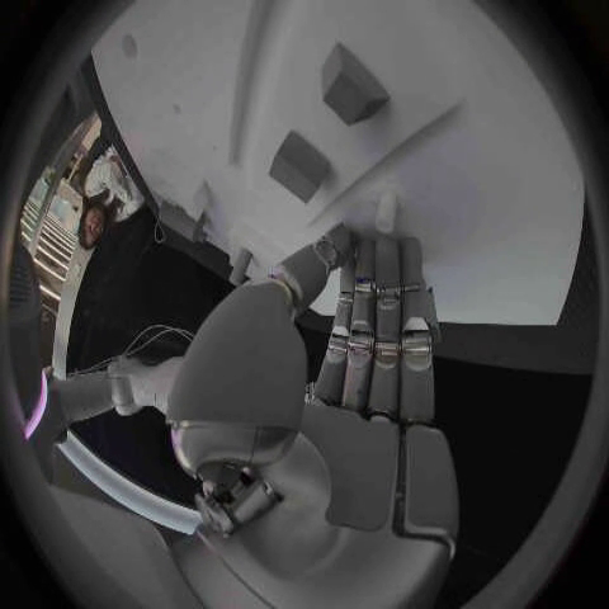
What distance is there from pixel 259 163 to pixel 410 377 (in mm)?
128

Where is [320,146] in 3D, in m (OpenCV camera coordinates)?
(0.006, -0.057, 0.065)

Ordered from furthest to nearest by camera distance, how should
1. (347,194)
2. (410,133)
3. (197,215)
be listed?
(197,215)
(347,194)
(410,133)

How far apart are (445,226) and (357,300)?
6.4 centimetres

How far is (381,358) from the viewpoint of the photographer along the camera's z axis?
86 millimetres

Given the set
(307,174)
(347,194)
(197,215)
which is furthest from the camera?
(197,215)

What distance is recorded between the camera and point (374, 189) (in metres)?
0.08

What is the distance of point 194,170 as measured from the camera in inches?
4.32

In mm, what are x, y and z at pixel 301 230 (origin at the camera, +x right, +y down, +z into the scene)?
(-4, -49, 137)

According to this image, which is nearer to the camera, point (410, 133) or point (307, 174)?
point (410, 133)

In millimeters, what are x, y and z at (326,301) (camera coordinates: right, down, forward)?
(33, -5, 281)

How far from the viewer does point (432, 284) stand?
4.77 inches

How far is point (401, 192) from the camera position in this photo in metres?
0.07

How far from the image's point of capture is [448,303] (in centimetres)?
12.8

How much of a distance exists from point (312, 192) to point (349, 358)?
0.07m

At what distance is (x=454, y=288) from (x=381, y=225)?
91 millimetres

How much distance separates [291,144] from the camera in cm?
6.1

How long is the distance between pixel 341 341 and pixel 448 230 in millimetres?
85

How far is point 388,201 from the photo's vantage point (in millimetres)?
76

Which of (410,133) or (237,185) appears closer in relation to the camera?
(410,133)

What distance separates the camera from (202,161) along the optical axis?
10.0 centimetres
